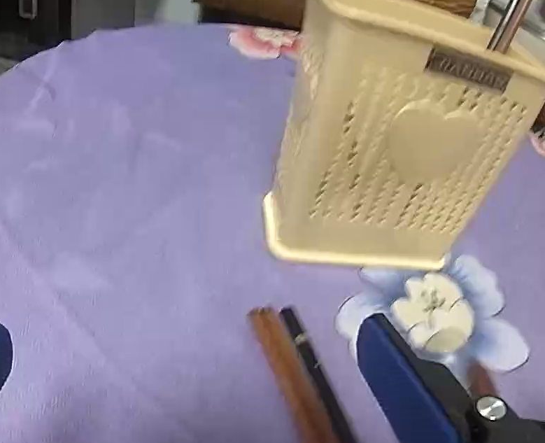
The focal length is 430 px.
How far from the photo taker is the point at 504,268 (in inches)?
12.24

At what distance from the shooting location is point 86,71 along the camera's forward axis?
383 mm

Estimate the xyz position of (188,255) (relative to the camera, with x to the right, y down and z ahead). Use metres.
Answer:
(-0.050, 0.020, 0.254)

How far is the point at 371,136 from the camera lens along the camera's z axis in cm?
21.1

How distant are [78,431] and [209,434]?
59 mm

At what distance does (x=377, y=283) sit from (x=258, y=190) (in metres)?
0.110

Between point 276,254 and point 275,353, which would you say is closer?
point 275,353

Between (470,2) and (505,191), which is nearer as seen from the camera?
(505,191)

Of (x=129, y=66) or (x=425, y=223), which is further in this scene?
(x=129, y=66)

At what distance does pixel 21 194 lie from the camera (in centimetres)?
25.3

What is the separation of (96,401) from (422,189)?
207 mm

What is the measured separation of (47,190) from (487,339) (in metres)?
0.316

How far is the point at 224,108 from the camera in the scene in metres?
0.389

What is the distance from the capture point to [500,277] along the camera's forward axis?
0.994 ft

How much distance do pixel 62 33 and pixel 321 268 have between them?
706 mm

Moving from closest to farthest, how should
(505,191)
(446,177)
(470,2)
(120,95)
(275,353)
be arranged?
(275,353) < (446,177) < (120,95) < (505,191) < (470,2)

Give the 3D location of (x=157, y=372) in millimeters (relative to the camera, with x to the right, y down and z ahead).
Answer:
(-54, 75, 195)

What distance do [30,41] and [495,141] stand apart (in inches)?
34.17

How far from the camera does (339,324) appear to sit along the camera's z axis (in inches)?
9.57

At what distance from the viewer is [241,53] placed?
1.628 ft

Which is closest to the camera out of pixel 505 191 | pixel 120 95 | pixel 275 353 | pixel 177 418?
pixel 177 418

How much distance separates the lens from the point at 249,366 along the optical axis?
0.210 metres

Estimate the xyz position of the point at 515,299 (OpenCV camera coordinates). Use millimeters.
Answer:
(190, 60, 288)
